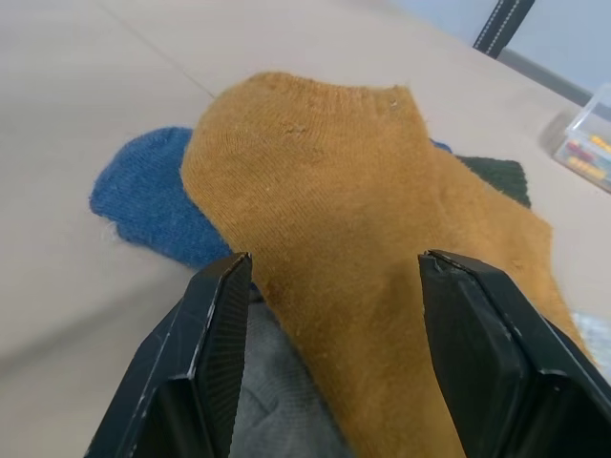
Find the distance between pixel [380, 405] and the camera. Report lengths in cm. ~9.7 centimetres.
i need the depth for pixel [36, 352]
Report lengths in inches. ~4.3 inches.
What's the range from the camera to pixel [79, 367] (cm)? ~10.9 centimetres.
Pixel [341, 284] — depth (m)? ~0.106 metres.
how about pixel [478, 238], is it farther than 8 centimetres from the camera Yep.
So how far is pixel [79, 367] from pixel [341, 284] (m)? ~0.080 metres.
